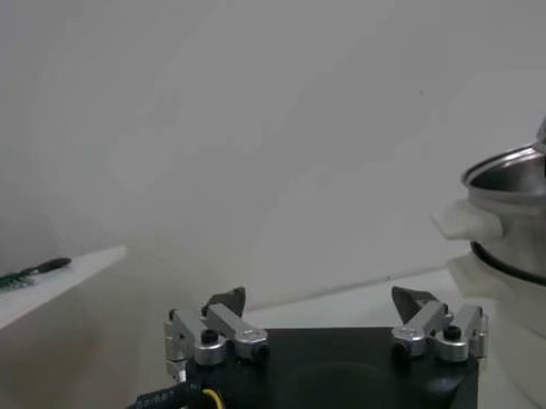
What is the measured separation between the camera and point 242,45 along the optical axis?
25.39 inches

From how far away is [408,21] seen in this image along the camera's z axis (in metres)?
0.60

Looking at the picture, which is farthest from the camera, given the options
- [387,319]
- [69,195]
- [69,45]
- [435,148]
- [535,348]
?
[69,195]

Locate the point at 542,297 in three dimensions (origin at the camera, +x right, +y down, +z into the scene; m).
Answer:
(0.204, 0.070, 0.259)

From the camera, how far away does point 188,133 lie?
2.271 ft

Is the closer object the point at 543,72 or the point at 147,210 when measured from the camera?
the point at 543,72

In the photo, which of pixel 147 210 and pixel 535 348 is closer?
pixel 535 348

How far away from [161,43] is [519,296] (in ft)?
2.16

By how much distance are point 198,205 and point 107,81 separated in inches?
10.96

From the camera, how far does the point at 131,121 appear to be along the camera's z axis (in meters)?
0.70

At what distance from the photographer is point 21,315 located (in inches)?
18.28

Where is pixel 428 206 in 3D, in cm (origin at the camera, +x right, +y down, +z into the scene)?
(28.8, 0.3, 65.4)

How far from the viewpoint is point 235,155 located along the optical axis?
688mm

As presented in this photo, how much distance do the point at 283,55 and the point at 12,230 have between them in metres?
0.65

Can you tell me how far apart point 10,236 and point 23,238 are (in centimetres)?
2.9

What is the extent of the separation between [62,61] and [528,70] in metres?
0.82

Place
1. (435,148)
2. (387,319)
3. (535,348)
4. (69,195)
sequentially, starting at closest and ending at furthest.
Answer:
(535,348), (387,319), (435,148), (69,195)

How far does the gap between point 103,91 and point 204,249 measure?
34.8 cm

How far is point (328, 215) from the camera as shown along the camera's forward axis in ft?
2.25

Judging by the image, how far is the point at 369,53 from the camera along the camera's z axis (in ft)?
2.02

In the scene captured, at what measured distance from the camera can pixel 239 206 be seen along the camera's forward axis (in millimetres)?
708

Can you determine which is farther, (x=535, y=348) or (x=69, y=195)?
(x=69, y=195)

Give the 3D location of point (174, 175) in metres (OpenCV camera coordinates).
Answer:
(-0.187, -0.056, 0.713)
